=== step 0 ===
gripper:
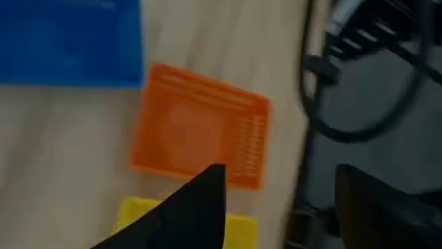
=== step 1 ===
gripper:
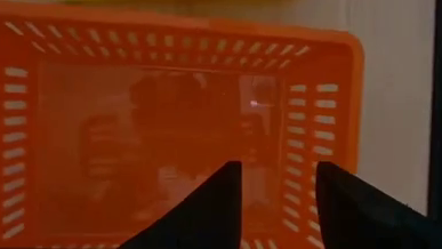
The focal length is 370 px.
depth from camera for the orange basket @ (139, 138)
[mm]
roughly 187 millimetres
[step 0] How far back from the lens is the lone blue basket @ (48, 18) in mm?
roughly 398 millimetres
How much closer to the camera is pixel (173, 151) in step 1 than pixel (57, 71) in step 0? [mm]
204 millimetres
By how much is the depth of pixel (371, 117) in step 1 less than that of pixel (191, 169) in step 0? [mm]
242 millimetres
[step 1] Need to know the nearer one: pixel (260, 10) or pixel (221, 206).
pixel (221, 206)
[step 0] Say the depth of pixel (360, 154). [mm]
roughly 1688 millimetres
